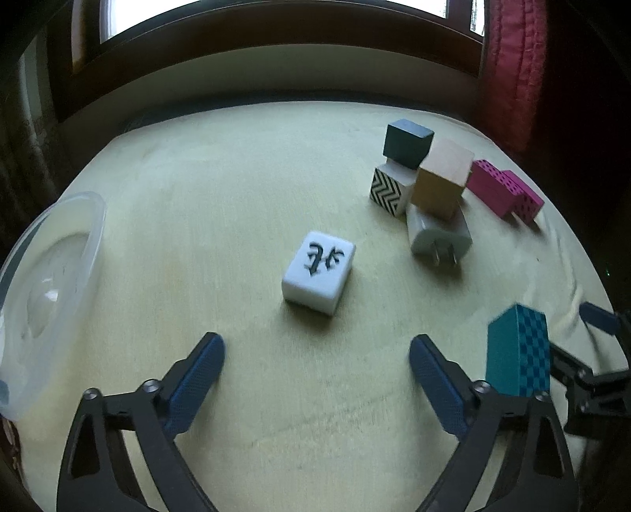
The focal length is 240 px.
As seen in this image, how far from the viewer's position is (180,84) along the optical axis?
14.09 inches

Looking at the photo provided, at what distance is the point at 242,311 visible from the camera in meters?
0.125

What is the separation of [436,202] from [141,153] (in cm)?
37.6

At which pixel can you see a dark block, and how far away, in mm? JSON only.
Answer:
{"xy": [408, 143], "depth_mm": 148}

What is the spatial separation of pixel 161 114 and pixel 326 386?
0.573 m

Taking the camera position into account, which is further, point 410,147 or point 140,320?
point 410,147

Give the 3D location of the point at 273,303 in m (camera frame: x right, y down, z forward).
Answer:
(-0.023, 0.019, 0.129)

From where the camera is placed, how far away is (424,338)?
10.1 cm

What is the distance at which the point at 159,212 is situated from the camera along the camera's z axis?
0.177m

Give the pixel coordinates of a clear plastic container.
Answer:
(47, 291)

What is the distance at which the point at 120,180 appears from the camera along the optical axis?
21.9 centimetres

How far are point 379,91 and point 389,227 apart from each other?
18.64 inches

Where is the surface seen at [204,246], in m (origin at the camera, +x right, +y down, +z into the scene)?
(-0.075, -0.014, 0.153)

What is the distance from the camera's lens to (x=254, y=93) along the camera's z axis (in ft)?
1.323

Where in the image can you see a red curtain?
[512, 71]

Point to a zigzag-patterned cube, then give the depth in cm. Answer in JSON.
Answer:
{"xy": [388, 191], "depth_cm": 16.1}

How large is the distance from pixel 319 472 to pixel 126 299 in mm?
153

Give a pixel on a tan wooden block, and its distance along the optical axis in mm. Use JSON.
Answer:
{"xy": [443, 179], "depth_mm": 111}

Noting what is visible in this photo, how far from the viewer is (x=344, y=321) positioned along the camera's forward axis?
0.122 meters

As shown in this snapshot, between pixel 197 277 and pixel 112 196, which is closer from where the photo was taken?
pixel 197 277

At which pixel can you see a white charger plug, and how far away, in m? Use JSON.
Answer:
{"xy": [437, 232], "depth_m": 0.128}

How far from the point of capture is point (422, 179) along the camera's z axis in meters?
0.121
